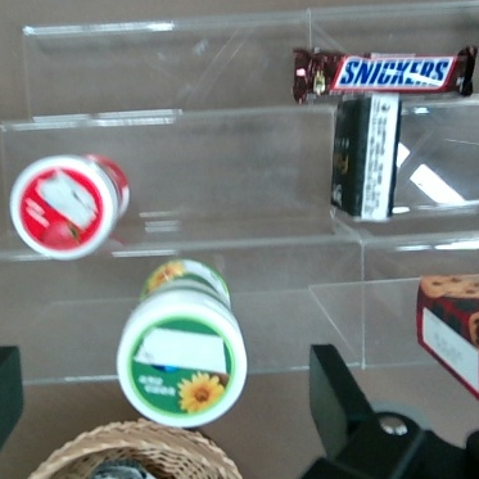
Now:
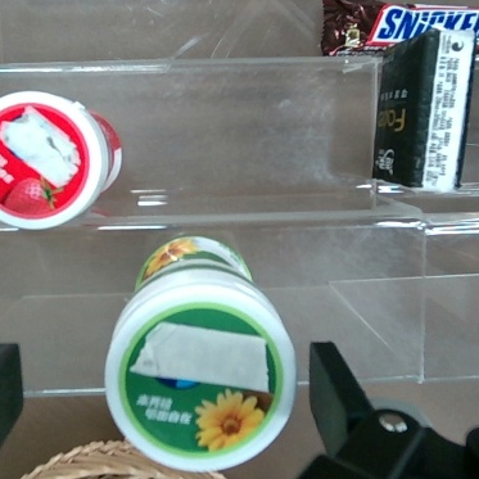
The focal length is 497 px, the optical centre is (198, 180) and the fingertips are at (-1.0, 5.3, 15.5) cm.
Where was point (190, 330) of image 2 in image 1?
[173, 333]
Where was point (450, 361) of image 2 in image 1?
[386, 351]
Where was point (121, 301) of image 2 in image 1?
[128, 310]
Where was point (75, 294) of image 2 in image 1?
[95, 304]
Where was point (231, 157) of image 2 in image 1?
[218, 190]
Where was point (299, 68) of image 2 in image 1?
[271, 117]
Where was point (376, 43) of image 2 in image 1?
[339, 88]
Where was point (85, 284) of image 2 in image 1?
[103, 296]
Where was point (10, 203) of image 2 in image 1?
[47, 241]
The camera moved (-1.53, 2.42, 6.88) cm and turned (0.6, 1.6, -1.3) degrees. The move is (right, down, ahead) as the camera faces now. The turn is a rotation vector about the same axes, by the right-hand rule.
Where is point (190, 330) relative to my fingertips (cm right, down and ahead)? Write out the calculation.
Match in image 1: (173, 333)
Lens distortion: small
Corrected for the turn = (173, 333) rotated by (-0.6, -1.6, 1.3) degrees = (155, 338)
Disparity in x = 155 - 190 = -35 px
Pixels from centre = 155 - 198 = -43 px
Depth = (focal length × move right - pixels from centre × move ahead) / disparity = (497 × (-1.53) - (-43) × 6.88) / (-35) = (-760.41 - (-295.84)) / (-35) = -464.57 / (-35) = 13.3 cm
Right of the camera = (x - centre x) × depth / focal length = (190 - 198) × 13.3 / 497 = -0.2 cm
Down from the camera = (y - centre y) × depth / focal length = (330 - 180) × 13.3 / 497 = 4.0 cm
From the fingertips = (right, down, depth) - fingertips = (-0.2, 4.0, 13.3) - (-1.0, 5.3, 15.5) = (0.8, -1.3, -2.2) cm
Between the fingers? maybe
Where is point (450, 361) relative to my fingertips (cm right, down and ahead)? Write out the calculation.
Match in image 1: (386, 351)
Lens distortion: small
Corrected for the turn = (386, 351) rotated by (-0.6, -1.6, 1.3) degrees = (367, 359)
Disparity in x = 367 - 450 = -83 px
Pixels from centre = 367 - 198 = 169 px
Depth = (focal length × move right - pixels from centre × move ahead) / disparity = (497 × (-1.53) - 169 × 6.88) / (-83) = (-760.41 - 1162.72) / (-83) = -1923.13 / (-83) = 23.2 cm
Right of the camera = (x - centre x) × depth / focal length = (450 - 198) × 23.2 / 497 = 11.8 cm
Down from the camera = (y - centre y) × depth / focal length = (361 - 180) × 23.2 / 497 = 8.4 cm
From the fingertips = (right, down, depth) - fingertips = (11.8, 8.4, 23.2) - (-1.0, 5.3, 15.5) = (12.8, 3.1, 7.7) cm
Between the fingers? no
